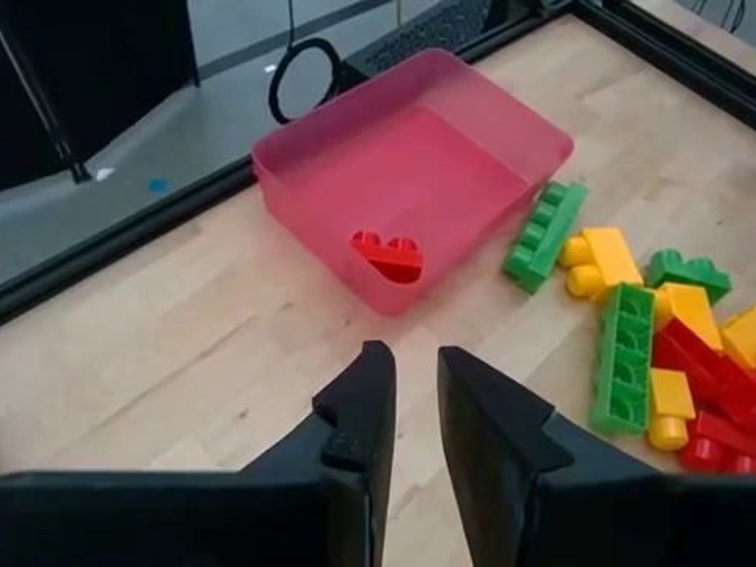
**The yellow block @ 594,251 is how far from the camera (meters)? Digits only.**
0.457

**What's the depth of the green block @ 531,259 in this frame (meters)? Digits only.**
0.445

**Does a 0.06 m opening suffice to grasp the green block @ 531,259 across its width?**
Yes

